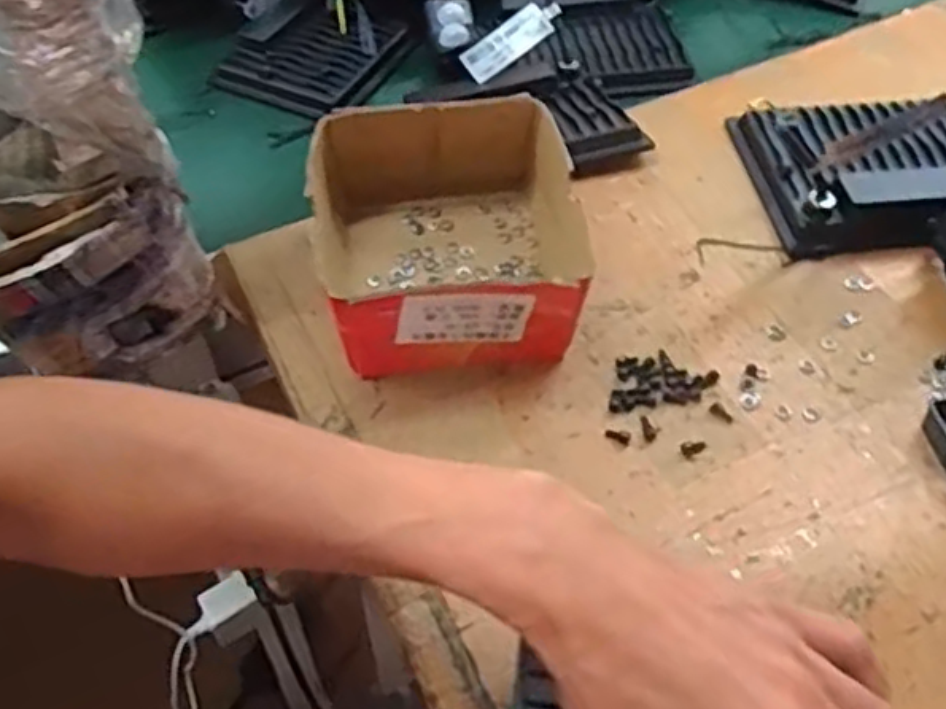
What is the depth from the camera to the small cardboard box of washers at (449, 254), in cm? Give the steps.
Edges: (310, 237), (590, 237)
Real span across the line of sight ≈ 16.0 cm
Apparent span = 590 − 310 = 280 px
Focal length ≈ 940 px
Distance from the camera = focal length × real span ÷ apparent span = 940 × 16.0 ÷ 280 = 53.7 cm
